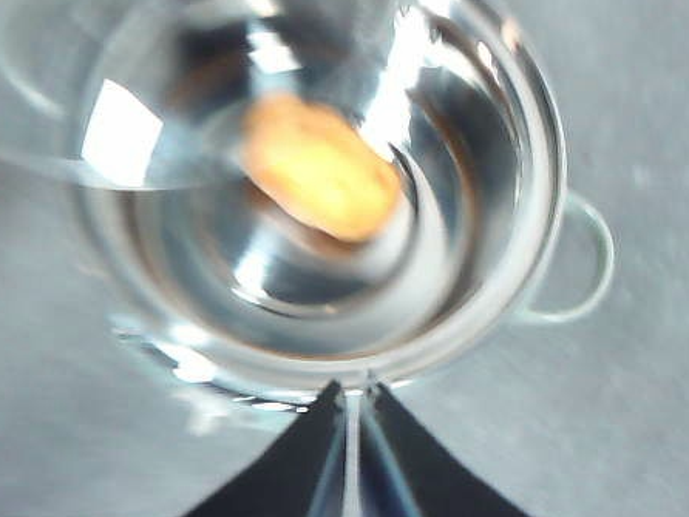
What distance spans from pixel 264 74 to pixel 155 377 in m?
0.19

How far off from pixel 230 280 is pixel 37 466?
154 mm

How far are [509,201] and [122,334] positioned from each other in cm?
24.2

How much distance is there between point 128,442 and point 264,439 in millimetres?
79

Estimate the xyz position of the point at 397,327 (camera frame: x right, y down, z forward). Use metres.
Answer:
(0.030, 0.039, 0.393)

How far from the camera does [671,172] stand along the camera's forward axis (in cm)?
50.3

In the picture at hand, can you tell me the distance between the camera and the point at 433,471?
0.307 feet

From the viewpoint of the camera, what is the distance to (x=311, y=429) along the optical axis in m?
0.11

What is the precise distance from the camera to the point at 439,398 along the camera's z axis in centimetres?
44.1

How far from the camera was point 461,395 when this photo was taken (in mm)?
444

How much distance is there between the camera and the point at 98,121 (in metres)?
0.36

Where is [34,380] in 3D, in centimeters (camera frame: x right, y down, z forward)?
(-18.1, 7.2, 41.5)

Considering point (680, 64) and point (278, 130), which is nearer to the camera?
point (278, 130)

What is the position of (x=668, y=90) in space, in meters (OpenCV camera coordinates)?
(0.244, -0.127, 0.521)

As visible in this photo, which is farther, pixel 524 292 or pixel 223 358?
pixel 524 292

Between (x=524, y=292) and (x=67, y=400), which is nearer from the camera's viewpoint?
(x=524, y=292)

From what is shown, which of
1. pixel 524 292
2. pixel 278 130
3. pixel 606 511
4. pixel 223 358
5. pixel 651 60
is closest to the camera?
pixel 223 358

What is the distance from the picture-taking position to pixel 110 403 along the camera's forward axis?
417 millimetres

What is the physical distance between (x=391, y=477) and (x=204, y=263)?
12.28 inches

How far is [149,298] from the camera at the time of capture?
304 millimetres

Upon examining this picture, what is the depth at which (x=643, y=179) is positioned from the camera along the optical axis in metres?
0.50

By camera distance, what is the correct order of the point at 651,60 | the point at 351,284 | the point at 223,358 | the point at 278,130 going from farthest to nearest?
1. the point at 651,60
2. the point at 351,284
3. the point at 278,130
4. the point at 223,358

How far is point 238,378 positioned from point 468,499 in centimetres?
22.7
